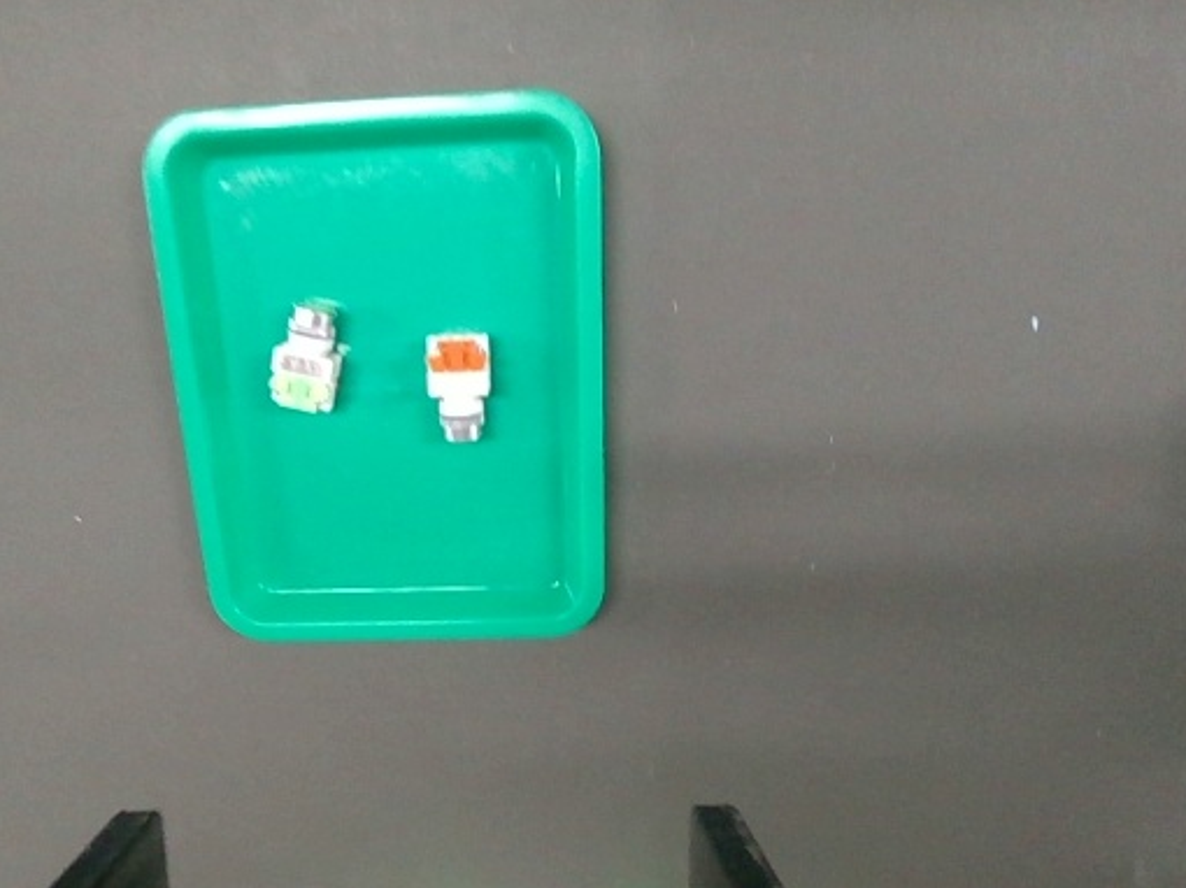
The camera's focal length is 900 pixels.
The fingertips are 44.1 cm off the tabletop.
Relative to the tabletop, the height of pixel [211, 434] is 2.5 cm.
